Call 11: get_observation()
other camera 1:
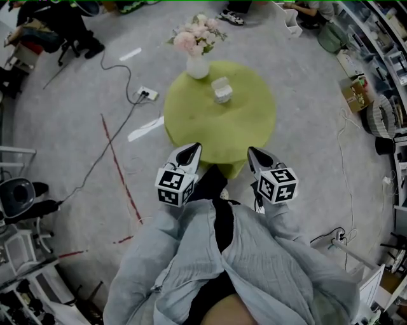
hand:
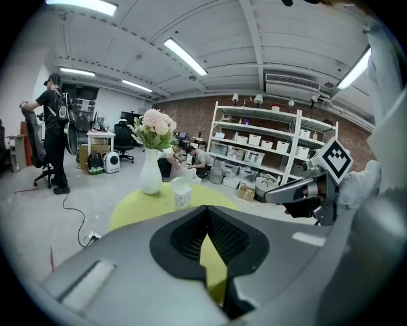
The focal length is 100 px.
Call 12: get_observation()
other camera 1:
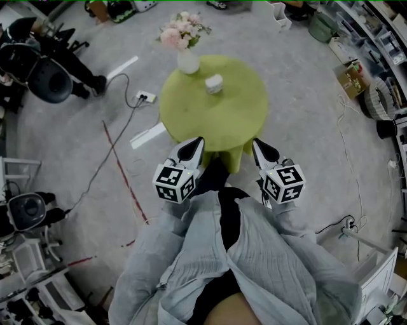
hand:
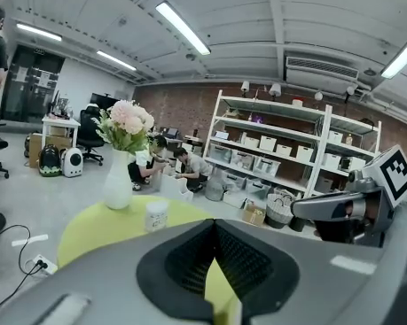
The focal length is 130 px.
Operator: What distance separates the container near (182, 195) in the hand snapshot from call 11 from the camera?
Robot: 0.33 meters
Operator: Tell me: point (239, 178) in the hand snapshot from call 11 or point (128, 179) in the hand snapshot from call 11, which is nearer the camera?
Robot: point (128, 179) in the hand snapshot from call 11
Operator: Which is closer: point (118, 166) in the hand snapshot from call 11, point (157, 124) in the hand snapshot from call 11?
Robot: point (157, 124) in the hand snapshot from call 11
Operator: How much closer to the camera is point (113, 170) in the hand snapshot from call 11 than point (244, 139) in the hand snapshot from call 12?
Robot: 0.79 meters
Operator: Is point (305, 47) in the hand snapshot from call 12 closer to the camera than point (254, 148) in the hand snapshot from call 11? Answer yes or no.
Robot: yes
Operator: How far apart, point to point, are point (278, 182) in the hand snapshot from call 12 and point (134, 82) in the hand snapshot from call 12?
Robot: 5.96 meters
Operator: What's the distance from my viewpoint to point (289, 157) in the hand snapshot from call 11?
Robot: 1.64 meters
